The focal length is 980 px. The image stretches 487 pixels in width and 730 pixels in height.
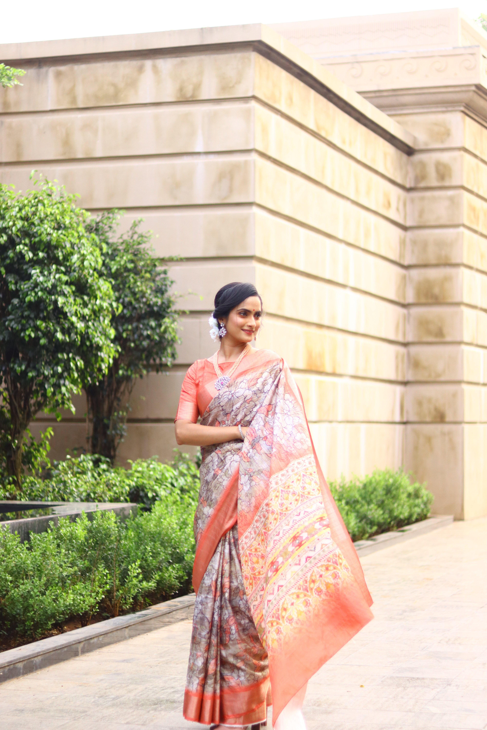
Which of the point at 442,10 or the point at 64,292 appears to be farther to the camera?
the point at 442,10

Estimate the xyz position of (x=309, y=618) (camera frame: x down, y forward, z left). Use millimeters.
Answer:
(1046, 4031, -272)

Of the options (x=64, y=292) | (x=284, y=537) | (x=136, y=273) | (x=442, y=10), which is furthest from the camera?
(x=442, y=10)

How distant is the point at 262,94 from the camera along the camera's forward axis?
10.9m

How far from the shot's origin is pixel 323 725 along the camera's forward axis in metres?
4.63

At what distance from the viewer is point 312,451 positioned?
14.3 ft

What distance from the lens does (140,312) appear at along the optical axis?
1043 cm

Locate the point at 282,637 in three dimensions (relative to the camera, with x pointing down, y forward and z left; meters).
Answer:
(1.11, 4.00, -0.16)

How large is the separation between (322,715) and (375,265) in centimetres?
1005

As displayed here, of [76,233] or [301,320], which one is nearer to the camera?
[76,233]

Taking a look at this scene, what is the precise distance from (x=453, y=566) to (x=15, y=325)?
4962 millimetres

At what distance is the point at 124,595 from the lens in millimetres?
6852

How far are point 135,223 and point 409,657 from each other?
6.30 metres

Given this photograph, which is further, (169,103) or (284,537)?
(169,103)

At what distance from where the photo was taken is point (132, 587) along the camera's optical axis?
6.78 meters

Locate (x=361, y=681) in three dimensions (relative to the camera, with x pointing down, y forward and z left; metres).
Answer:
(1.76, 5.46, -0.66)

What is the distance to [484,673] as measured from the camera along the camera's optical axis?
18.3ft

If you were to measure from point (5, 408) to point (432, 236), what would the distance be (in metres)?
7.85

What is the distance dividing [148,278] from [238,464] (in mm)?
6428

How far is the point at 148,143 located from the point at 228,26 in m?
1.54

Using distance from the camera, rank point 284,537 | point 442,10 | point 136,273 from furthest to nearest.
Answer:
point 442,10
point 136,273
point 284,537

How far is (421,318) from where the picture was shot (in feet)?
50.0

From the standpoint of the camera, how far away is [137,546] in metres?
7.41
